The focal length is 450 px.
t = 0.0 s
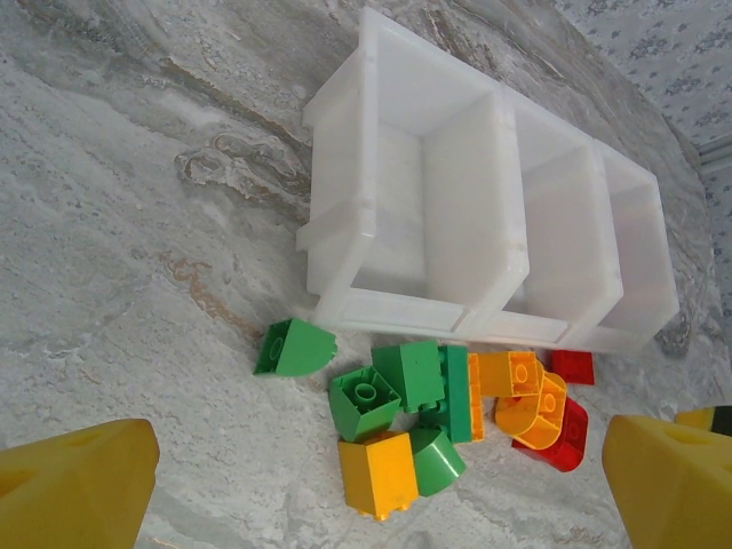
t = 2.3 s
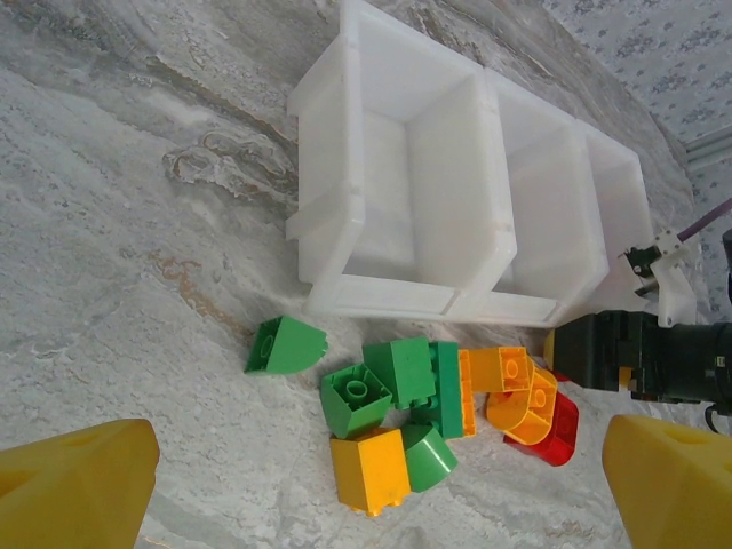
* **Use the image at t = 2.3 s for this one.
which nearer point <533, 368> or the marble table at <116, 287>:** the marble table at <116, 287>
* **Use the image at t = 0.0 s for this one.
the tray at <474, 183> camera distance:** 31.4 centimetres
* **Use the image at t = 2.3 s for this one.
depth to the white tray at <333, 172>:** 24.5 centimetres
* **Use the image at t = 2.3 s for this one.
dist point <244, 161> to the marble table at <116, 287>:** 10.8 centimetres
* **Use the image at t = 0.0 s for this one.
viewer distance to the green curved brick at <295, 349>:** 23.9 centimetres
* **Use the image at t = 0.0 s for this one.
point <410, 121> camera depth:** 35.1 centimetres
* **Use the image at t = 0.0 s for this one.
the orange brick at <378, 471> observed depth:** 25.1 centimetres
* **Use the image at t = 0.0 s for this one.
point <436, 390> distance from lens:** 28.7 centimetres
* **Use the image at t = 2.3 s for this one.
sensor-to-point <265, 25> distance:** 31.6 centimetres
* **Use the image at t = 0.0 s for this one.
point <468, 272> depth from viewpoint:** 31.2 centimetres
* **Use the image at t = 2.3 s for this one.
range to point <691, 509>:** 6.8 centimetres
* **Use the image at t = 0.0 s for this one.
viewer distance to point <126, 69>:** 24.9 centimetres
